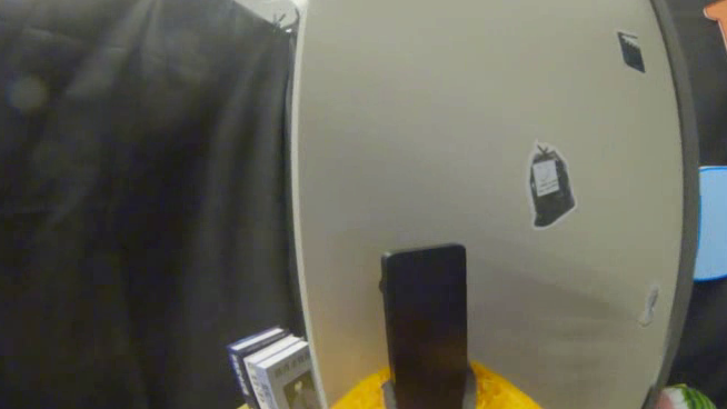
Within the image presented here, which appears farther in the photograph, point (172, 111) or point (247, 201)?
point (247, 201)

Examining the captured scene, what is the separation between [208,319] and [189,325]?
2.47 inches

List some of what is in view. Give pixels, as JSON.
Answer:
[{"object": "dark flat handle", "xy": [425, 338]}, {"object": "shoe cabinet door", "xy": [476, 138]}, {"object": "small dark square", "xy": [630, 51]}, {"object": "dark sticker", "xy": [550, 186]}]

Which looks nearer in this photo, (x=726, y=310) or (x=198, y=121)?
(x=726, y=310)

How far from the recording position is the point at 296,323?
3.598ft

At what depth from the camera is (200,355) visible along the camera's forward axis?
804mm

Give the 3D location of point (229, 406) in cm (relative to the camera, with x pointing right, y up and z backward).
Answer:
(-41.2, -62.2, -82.2)

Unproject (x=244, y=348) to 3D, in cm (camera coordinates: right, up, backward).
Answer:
(-24.5, -30.8, -63.0)

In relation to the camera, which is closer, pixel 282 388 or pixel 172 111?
pixel 282 388

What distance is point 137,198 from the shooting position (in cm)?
72.4

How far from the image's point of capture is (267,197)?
1072 mm

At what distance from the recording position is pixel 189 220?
0.851 m

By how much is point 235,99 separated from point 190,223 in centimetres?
42.1

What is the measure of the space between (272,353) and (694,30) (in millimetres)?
1226

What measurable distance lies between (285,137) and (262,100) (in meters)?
0.156

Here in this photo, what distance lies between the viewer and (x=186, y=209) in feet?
2.770

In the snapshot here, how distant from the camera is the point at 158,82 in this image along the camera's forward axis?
29.58 inches

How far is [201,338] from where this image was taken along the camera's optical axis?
2.697 ft
